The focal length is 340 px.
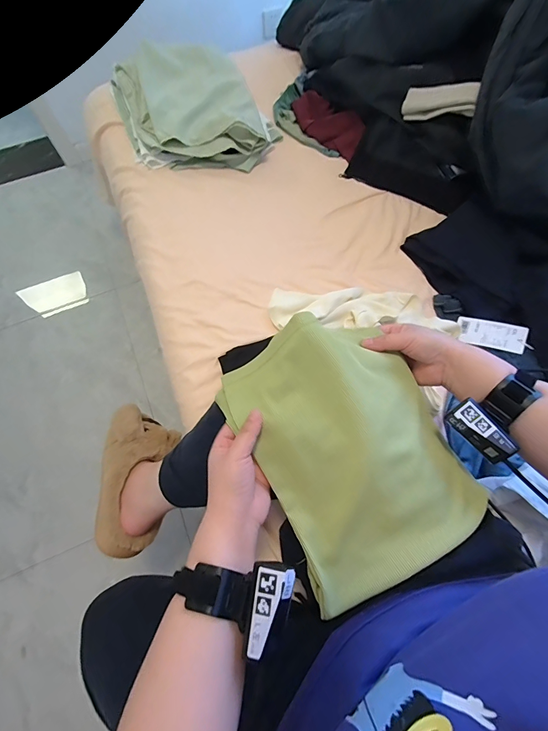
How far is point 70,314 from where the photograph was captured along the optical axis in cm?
122.4

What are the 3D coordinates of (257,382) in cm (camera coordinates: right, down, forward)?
(-2.0, 2.0, 40.4)

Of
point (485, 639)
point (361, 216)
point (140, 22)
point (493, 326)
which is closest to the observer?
point (485, 639)

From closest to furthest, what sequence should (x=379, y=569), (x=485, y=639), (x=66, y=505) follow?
1. (x=485, y=639)
2. (x=379, y=569)
3. (x=66, y=505)

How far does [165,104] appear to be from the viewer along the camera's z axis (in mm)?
816

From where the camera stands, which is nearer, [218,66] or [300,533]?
[300,533]

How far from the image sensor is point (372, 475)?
0.36m

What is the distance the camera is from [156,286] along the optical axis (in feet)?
2.36

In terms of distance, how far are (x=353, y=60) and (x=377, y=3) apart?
0.10m

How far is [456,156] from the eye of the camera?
744 mm

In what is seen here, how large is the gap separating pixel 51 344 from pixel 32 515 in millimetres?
558

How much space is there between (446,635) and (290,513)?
0.16 metres

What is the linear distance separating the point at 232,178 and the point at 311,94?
311 millimetres

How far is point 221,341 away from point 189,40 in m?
2.28

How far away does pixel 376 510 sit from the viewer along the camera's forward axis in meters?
0.35

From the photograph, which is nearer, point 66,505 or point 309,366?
point 309,366

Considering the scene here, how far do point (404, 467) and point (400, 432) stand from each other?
0.04m

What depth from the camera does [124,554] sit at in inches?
22.89

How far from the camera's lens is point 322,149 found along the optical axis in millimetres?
851

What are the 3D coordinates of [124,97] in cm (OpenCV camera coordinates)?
(-38.7, -69.4, 88.3)

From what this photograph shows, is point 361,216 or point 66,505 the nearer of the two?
point 361,216

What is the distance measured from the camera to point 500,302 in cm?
63.1

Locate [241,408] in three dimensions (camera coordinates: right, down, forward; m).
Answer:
(-0.038, 0.050, 0.398)
